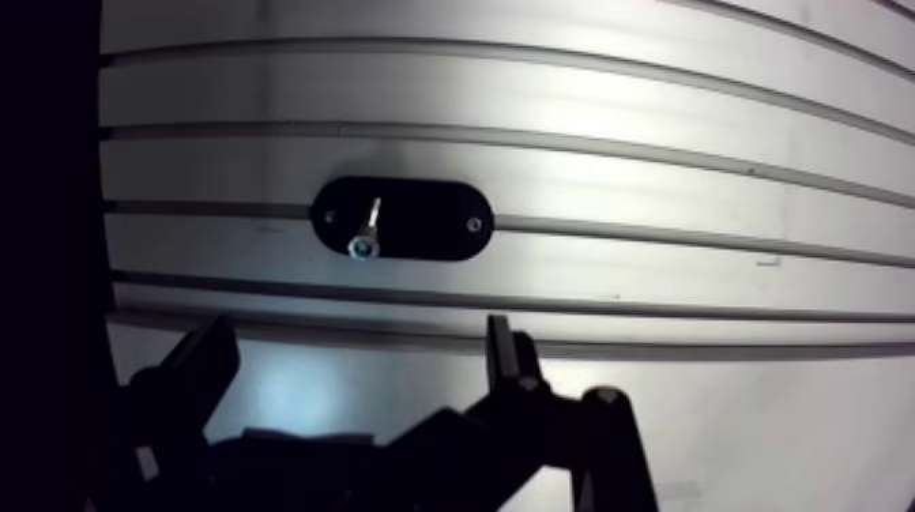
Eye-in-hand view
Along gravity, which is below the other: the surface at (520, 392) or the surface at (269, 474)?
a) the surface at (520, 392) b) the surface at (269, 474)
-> a
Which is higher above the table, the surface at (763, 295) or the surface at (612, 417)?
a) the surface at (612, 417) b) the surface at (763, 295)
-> a
